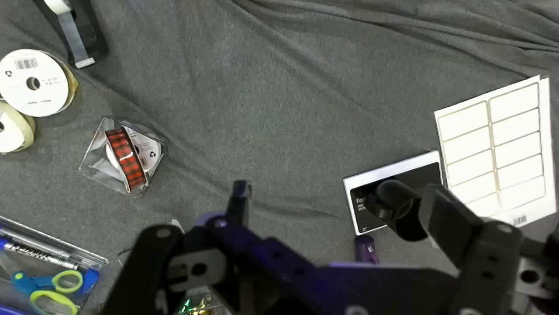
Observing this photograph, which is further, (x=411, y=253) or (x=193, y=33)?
(x=411, y=253)

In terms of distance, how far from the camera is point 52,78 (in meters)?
0.49

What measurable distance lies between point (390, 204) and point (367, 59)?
25.3 cm

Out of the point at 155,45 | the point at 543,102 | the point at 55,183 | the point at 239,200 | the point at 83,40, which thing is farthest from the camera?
the point at 543,102

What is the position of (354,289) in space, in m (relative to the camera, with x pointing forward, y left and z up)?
(0.080, -0.019, -0.033)

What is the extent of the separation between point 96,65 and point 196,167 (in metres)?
0.22

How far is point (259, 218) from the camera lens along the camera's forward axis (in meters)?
0.61

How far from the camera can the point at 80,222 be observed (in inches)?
22.49

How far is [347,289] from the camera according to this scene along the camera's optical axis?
75 millimetres

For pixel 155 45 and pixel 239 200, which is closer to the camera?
pixel 239 200

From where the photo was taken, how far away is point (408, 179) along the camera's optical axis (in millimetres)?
624

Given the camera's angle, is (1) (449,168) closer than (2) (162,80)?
No

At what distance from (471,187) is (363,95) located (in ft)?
1.02

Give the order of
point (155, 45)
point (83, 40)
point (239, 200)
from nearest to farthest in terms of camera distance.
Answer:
point (239, 200) < point (83, 40) < point (155, 45)

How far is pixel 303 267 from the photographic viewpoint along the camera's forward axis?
0.09 m

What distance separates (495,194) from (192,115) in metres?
0.63

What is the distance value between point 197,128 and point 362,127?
29.8 centimetres

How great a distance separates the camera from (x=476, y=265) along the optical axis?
0.09 m

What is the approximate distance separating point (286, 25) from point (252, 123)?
172 mm

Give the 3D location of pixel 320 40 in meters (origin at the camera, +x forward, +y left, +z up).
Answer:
(0.541, -0.069, 0.200)

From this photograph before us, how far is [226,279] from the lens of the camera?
116 millimetres

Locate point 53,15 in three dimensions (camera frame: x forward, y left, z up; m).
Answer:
(0.426, 0.300, 0.191)

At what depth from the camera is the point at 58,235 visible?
57.2cm
